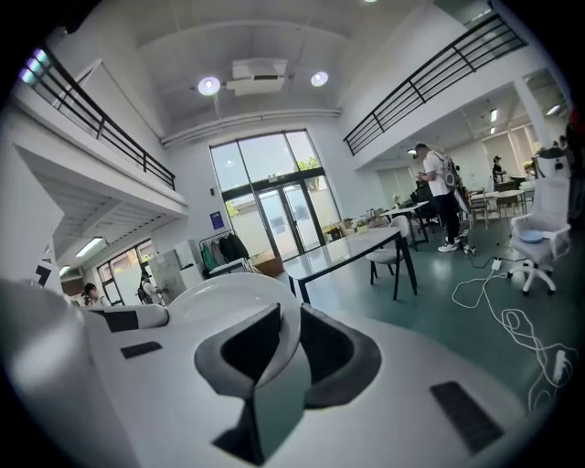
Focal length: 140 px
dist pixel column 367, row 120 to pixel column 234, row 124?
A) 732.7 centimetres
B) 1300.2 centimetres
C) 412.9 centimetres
C

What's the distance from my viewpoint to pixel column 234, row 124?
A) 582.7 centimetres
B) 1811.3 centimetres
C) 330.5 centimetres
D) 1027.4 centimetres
C

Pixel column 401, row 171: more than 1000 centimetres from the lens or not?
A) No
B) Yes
A

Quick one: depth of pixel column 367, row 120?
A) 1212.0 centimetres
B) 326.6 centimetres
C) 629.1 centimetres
B

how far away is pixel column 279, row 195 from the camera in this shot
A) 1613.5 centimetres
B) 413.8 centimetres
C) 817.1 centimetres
B

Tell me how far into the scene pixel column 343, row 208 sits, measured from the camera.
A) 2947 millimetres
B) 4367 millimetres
B

